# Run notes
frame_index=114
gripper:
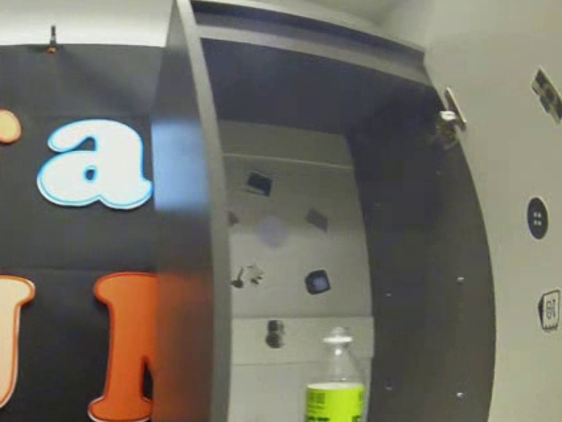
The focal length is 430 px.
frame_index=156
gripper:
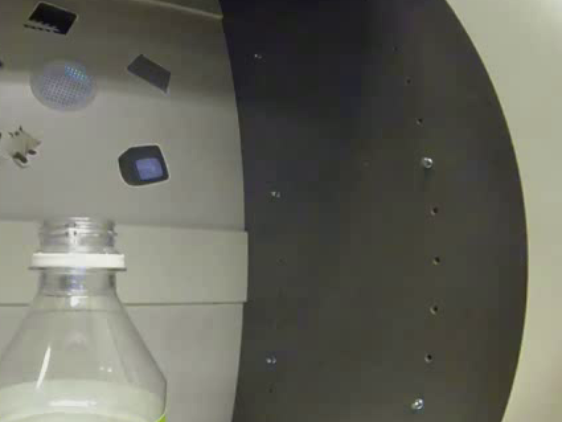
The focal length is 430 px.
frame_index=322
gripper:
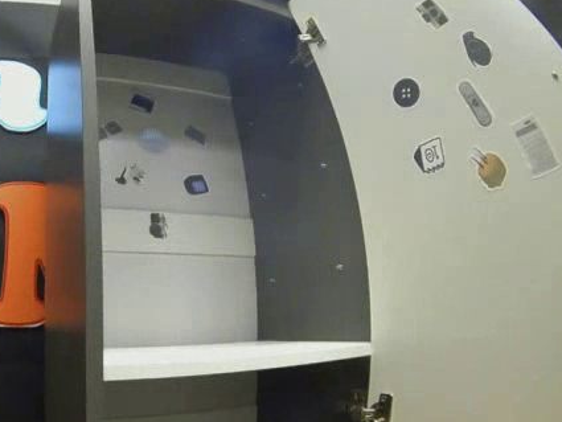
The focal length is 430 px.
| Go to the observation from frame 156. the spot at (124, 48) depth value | 14.9 inches |
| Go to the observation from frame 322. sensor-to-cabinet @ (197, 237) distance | 27.4 inches |
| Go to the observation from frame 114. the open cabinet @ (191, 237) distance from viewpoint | 15.7 inches |
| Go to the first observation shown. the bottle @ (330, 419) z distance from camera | 14.9 inches |
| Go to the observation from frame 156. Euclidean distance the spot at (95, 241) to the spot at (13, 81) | 11.3 inches |
